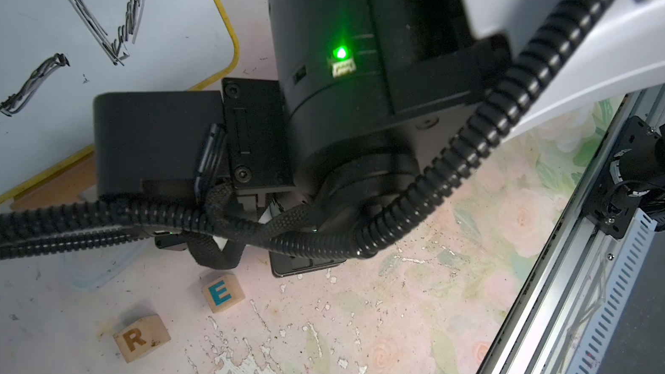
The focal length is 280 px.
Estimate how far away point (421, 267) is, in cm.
36.6
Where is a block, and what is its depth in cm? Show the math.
Pixel: (140, 338)
Edge pixels: (133, 322), (149, 352)
Size in the image = √((149 - 133)² + (352 - 322)²) = 34 px
True size ≈ 3.1 cm
Distance from the camera = focal length · true size / size in the image = 280 · 3.1 / 34 = 25.5 cm
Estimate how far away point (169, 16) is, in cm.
25.5
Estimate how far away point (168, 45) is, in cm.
26.6
